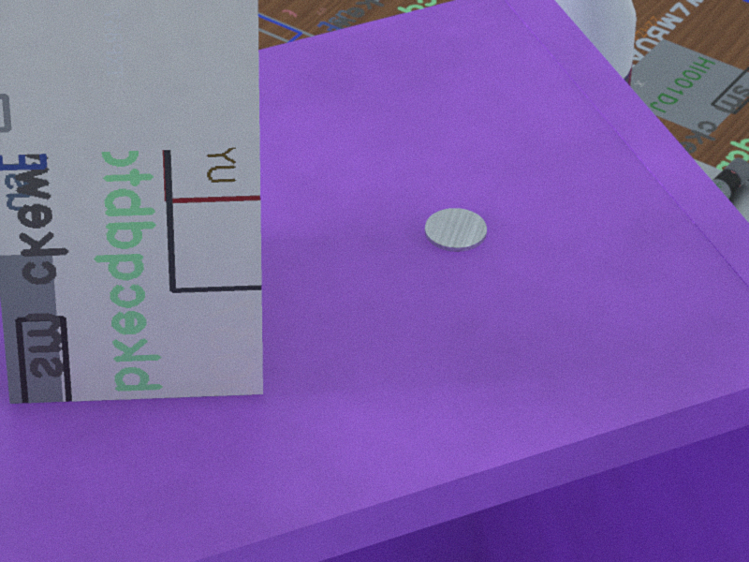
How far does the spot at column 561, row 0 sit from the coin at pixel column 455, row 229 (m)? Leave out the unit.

0.403

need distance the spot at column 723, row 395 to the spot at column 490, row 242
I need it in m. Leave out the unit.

0.094

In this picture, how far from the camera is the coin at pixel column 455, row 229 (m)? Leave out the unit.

0.897

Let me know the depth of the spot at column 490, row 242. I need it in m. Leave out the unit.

0.896

